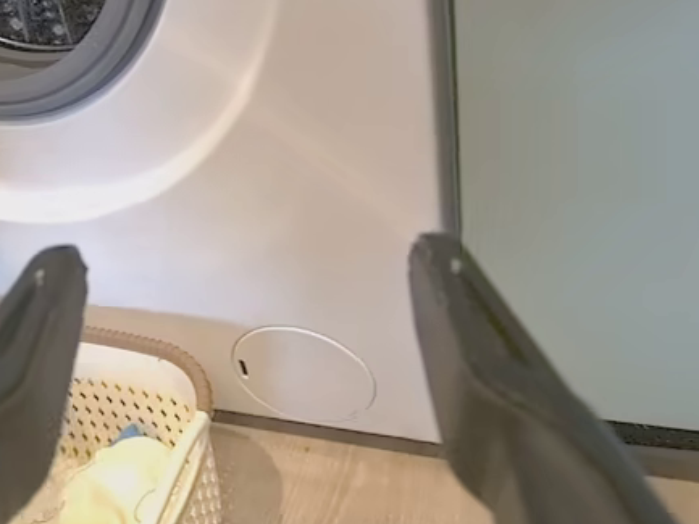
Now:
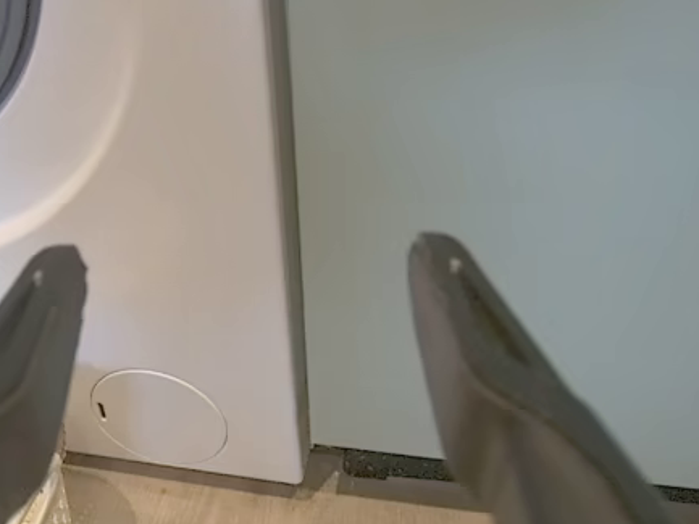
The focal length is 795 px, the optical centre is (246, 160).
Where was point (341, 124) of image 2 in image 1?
[510, 57]
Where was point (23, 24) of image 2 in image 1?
out of view
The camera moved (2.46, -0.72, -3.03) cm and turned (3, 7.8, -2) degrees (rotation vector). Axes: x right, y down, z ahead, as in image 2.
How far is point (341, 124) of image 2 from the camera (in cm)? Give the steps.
Match in image 1: (510, 57)
Lens distortion: small
With the camera's turn undone = (510, 57) rotated by (-3, -7.8, 2) degrees = (396, 109)
Disparity in x = 396 − 341 = 55 px
Pixels from centre = 396 − 246 = 150 px
Depth = (focal length × move right − pixels from centre × move ahead) ÷ disparity = (795 × 2.46 − 150 × (-3.03)) ÷ 55 = (1955.7 − (-454.5)) ÷ 55 = 2410.2 ÷ 55 = 43.8 cm
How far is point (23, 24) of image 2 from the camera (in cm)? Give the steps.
Match in image 1: out of view, so can't triangulate
Depth ≈ 46.9 cm
